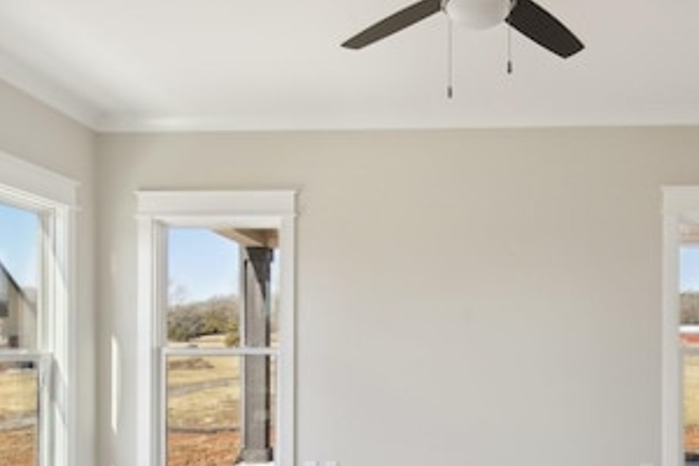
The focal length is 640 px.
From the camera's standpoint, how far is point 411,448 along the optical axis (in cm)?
408

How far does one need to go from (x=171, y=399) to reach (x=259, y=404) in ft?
2.05

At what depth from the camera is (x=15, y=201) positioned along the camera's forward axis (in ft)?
13.3

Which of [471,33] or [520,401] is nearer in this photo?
[471,33]

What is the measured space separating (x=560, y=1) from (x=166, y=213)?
292cm

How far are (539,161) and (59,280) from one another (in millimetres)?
3192

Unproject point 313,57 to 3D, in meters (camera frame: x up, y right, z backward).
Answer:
(0.91, -0.16, -3.66)

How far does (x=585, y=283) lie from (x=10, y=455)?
3.68 metres

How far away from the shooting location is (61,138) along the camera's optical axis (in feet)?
14.6

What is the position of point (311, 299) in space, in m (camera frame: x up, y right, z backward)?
(-0.47, -0.23, -4.38)

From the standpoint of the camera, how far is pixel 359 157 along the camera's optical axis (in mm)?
4485

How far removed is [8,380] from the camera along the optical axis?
394 centimetres

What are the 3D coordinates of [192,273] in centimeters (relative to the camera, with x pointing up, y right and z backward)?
(-32, -107, -472)

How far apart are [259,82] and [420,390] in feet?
7.08

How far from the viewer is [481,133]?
434 centimetres

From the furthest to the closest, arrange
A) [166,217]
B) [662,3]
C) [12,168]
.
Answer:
[166,217] → [12,168] → [662,3]

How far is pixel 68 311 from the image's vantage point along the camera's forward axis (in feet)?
14.2

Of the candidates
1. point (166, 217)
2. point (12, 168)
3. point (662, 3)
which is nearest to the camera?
point (662, 3)

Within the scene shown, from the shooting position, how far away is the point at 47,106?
14.1 ft

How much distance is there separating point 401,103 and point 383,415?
2042mm

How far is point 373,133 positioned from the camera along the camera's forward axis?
14.7 ft

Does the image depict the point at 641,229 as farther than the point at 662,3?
Yes

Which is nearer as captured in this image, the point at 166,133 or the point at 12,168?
the point at 12,168
